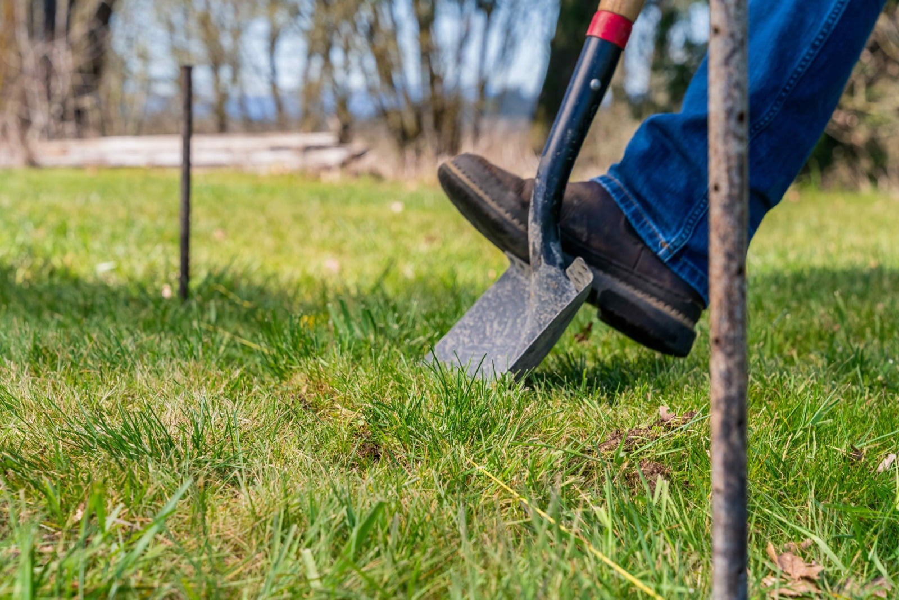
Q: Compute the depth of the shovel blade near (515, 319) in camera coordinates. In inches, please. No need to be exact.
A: 43 in from the camera.
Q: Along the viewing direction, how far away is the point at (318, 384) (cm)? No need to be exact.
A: Looks like 107 cm.
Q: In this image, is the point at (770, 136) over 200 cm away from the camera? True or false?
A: false
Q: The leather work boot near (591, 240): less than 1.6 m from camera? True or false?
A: true
